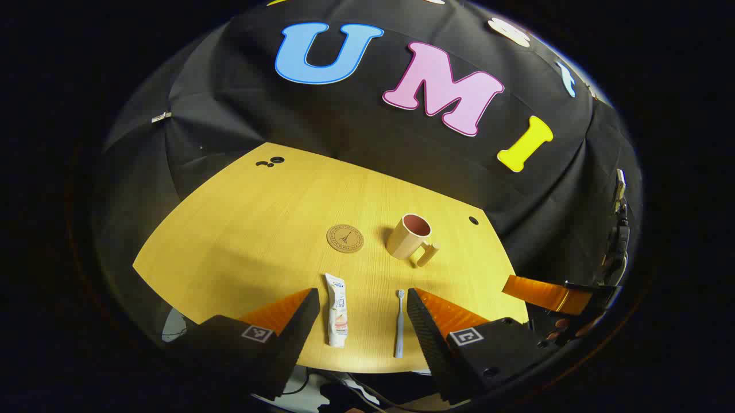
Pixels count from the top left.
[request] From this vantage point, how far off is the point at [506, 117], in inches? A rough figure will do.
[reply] 16 inches.
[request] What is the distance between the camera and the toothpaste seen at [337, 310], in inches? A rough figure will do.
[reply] 10 inches.
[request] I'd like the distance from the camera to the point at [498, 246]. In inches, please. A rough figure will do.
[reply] 24 inches.
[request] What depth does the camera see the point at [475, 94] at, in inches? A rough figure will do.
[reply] 16 inches.
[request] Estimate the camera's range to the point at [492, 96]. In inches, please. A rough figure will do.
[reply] 15 inches.
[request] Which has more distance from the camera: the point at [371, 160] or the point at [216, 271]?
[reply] The point at [371, 160].
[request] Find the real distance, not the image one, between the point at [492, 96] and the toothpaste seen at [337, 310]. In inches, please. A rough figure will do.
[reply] 31 inches.
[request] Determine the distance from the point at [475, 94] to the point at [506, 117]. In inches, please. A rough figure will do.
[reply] 6 inches.
